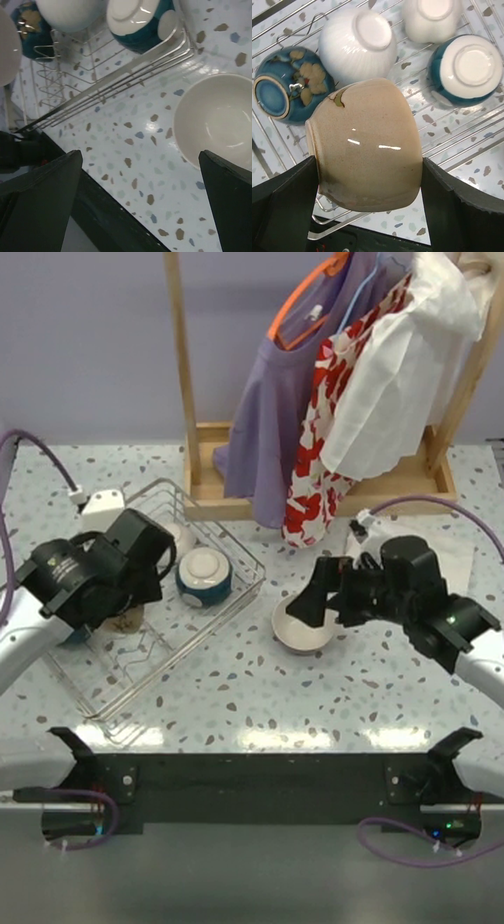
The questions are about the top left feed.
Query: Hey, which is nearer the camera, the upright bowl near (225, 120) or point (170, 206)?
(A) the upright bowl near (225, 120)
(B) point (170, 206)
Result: (A) the upright bowl near (225, 120)
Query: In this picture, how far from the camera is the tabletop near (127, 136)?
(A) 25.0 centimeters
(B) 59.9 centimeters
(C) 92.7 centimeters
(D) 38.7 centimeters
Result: (D) 38.7 centimeters
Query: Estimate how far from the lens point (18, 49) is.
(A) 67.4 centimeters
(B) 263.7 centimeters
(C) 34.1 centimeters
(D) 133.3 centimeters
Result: (C) 34.1 centimeters
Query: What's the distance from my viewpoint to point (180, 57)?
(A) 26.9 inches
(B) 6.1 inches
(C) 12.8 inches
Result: (C) 12.8 inches
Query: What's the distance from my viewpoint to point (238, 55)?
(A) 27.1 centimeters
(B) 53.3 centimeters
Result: (A) 27.1 centimeters
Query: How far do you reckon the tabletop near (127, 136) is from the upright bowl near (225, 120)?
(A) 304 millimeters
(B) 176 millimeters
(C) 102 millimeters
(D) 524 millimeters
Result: (B) 176 millimeters
